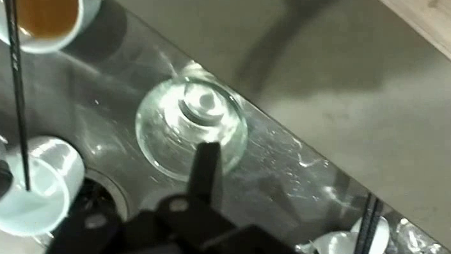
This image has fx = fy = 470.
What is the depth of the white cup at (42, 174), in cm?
45.2
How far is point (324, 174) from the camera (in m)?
0.51
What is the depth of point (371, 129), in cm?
29.2
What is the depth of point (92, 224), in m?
0.11
